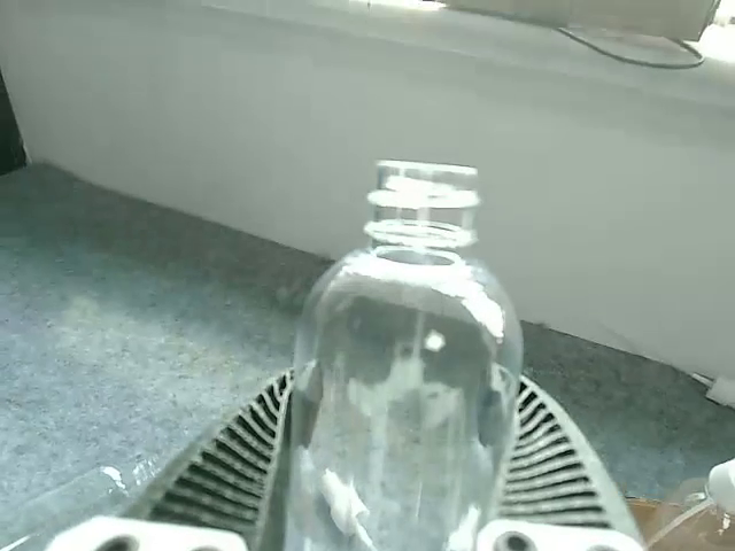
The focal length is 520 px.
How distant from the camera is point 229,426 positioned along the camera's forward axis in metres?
0.097

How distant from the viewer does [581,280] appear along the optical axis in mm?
476

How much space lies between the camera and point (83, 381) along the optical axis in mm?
408

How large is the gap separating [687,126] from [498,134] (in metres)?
0.135

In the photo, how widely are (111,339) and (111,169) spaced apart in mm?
284

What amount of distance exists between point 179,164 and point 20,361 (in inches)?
10.50

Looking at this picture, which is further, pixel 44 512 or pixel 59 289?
pixel 59 289

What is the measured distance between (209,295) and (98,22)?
11.99 inches

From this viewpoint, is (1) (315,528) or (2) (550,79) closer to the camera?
(1) (315,528)

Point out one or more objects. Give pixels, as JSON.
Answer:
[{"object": "clear bottle", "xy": [402, 380]}]

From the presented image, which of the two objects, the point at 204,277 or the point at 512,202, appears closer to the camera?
the point at 512,202

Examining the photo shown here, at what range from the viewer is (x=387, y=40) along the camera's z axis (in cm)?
41.9

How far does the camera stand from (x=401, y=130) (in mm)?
462

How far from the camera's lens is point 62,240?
0.560 m

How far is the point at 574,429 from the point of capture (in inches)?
3.84

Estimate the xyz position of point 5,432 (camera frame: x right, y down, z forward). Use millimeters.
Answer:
(-265, 110, 365)

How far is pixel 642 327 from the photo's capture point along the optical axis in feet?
1.568

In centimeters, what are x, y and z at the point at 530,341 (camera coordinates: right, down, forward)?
(14.1, 6.2, 48.9)
